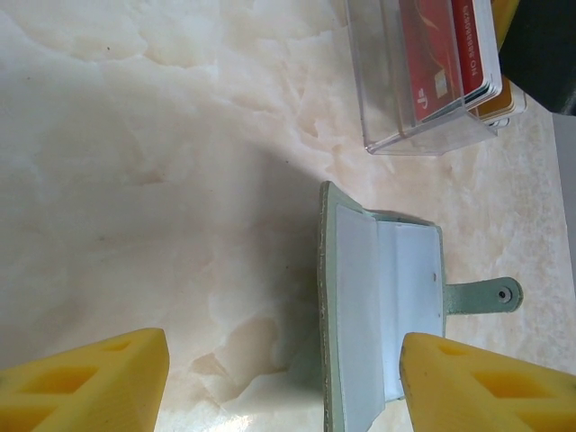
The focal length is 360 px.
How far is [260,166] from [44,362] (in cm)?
10.5

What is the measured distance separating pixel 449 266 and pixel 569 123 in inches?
19.86

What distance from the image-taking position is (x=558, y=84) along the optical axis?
0.433 ft

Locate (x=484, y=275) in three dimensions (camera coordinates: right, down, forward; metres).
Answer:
(0.175, 0.049, 0.303)

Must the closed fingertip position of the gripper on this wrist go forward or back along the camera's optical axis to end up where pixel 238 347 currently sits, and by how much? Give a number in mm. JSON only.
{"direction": "forward", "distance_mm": 44}

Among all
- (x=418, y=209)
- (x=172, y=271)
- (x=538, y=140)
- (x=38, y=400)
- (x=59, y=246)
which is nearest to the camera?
(x=38, y=400)

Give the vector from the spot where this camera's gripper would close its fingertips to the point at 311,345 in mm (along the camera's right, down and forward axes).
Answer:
(13, 24, 70)

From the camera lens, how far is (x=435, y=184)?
25.8cm

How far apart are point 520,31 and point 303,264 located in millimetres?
132

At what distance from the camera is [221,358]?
0.435 ft

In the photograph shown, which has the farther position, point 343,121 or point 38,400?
point 343,121

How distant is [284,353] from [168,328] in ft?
0.181

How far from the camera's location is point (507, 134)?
38.0 centimetres

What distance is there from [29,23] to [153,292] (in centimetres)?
8.8

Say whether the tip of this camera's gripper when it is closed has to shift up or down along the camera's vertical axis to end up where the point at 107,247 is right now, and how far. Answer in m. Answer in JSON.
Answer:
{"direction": "up", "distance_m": 0.025}

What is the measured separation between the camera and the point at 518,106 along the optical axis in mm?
180

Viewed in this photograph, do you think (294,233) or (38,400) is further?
(294,233)

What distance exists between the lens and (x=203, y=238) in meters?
0.132

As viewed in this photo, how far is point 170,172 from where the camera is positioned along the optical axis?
0.414 ft

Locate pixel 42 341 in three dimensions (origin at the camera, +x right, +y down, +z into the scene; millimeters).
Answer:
(-66, 34, 97)

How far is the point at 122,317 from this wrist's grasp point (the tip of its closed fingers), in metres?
0.054

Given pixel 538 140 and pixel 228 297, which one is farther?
pixel 538 140

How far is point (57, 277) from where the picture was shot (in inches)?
3.96

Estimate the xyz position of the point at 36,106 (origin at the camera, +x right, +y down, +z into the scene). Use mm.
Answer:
(-71, -32, 101)

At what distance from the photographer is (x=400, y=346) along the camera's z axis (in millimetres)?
190

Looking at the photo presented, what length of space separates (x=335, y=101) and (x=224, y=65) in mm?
69

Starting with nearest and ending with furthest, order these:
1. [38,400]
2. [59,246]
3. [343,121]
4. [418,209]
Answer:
[38,400]
[59,246]
[343,121]
[418,209]
